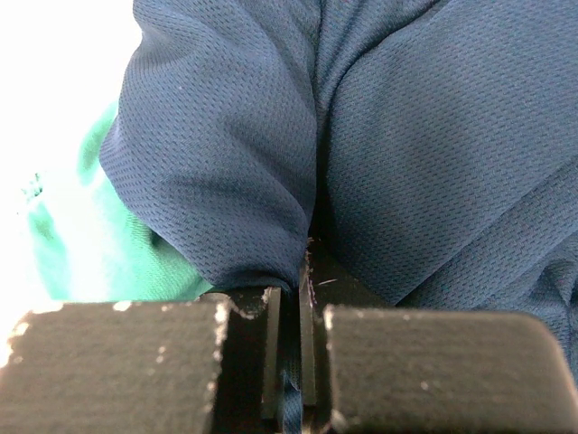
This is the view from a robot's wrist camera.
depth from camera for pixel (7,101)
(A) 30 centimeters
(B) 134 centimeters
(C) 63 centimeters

(A)

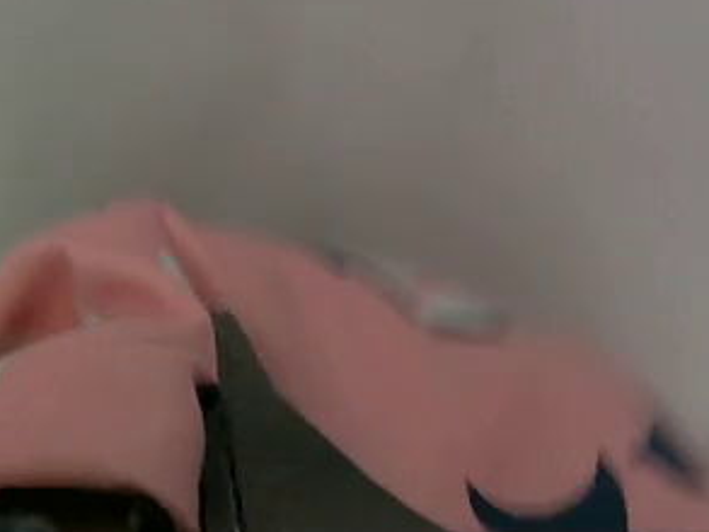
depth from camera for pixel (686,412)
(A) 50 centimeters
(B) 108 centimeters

(A)

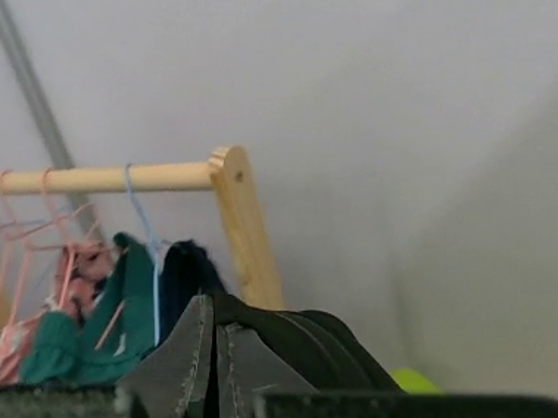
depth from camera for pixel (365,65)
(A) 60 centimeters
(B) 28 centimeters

(A)

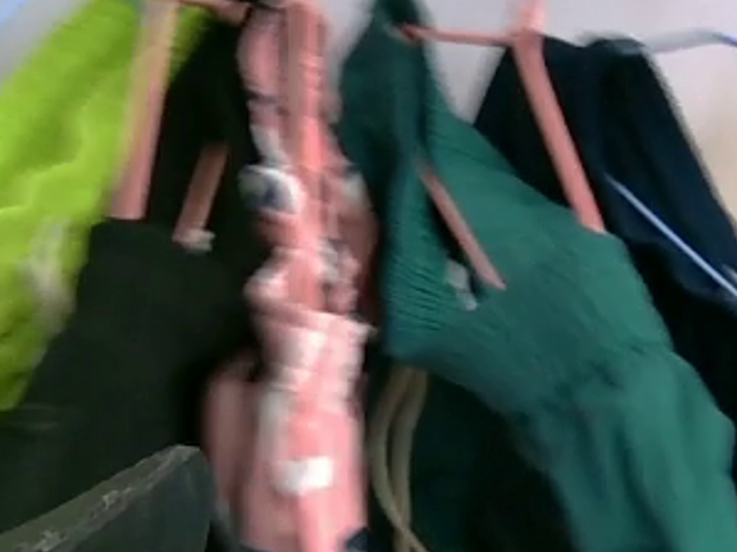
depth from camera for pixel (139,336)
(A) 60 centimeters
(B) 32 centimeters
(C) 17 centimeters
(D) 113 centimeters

(B)

